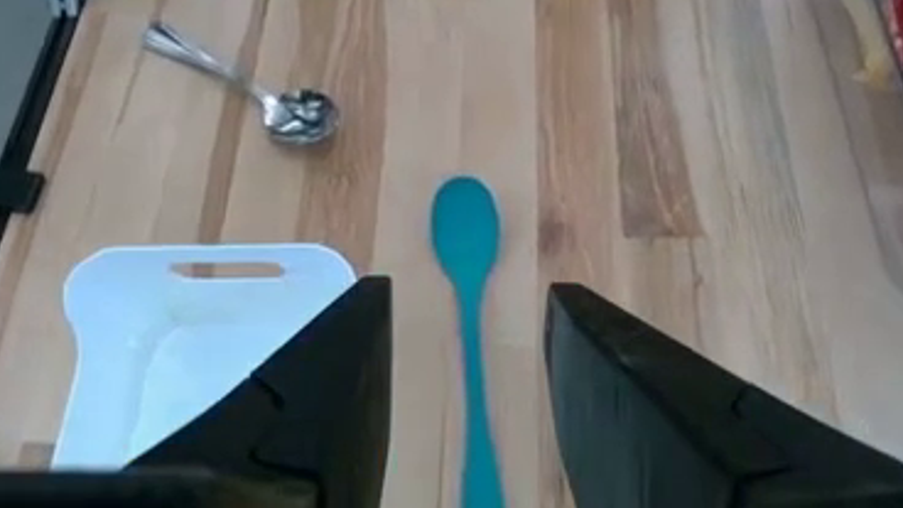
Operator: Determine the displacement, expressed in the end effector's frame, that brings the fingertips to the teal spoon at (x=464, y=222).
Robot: 24 millimetres to the right, then 115 millimetres down, then 290 millimetres forward
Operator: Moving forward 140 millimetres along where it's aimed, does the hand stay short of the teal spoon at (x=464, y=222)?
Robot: yep
